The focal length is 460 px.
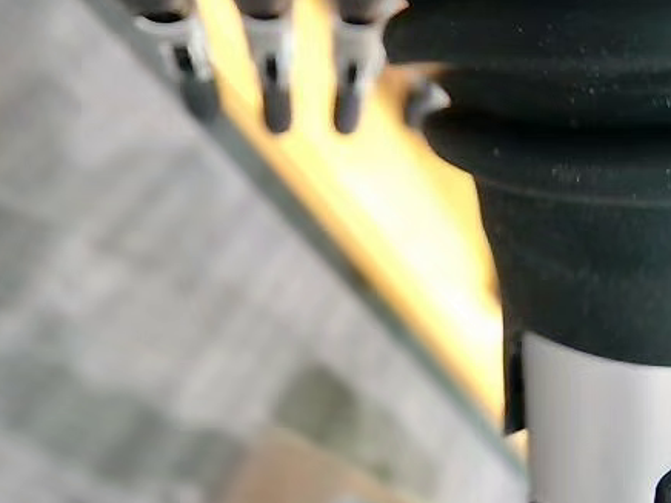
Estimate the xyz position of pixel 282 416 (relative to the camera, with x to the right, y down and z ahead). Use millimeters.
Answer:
(-89, 268, 779)

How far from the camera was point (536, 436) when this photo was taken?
8.8 cm

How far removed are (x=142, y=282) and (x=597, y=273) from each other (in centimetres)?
60.1

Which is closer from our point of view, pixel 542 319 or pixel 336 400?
pixel 542 319

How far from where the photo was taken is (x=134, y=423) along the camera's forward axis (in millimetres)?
594

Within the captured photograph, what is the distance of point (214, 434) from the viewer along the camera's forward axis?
68.4 centimetres

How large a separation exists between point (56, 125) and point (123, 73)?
10.9cm

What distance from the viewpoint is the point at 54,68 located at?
1.625 ft

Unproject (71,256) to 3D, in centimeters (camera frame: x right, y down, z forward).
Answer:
(-31.1, 0.6, 52.6)

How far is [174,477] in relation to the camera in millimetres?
638

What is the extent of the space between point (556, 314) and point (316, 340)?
772 mm

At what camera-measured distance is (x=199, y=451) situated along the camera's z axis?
667 mm

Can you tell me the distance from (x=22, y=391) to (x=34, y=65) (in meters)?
0.362

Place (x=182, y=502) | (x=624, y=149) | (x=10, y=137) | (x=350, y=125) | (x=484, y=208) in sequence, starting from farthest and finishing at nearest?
1. (x=182, y=502)
2. (x=10, y=137)
3. (x=350, y=125)
4. (x=484, y=208)
5. (x=624, y=149)

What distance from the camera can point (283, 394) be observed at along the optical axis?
780 mm

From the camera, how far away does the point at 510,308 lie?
8.2 cm

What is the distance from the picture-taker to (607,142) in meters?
0.053

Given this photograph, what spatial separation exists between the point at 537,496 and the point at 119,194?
573 millimetres

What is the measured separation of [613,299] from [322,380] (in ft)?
2.656

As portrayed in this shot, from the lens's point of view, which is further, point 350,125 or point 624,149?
point 350,125

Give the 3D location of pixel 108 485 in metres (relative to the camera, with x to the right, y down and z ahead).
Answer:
(-0.279, 0.286, 0.570)

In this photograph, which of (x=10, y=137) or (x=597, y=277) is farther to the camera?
(x=10, y=137)

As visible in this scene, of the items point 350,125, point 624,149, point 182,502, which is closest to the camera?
point 624,149
